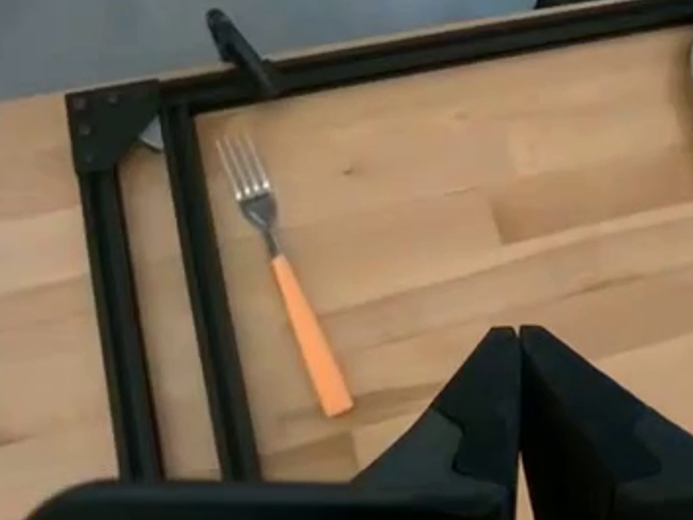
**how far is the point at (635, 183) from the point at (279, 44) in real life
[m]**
1.052

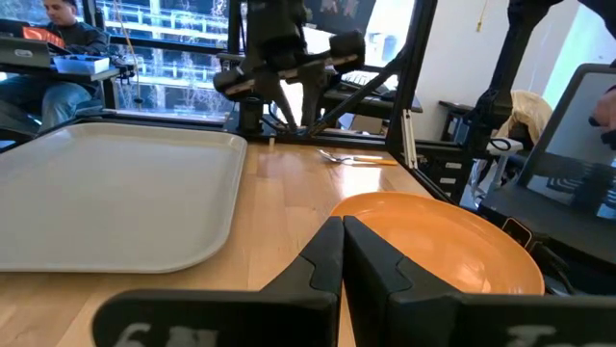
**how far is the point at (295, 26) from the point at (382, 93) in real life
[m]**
0.650

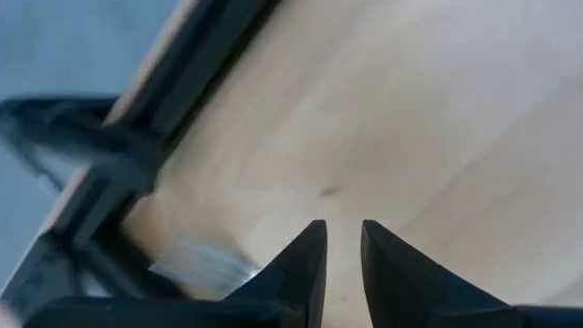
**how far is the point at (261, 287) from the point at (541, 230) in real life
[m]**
0.117

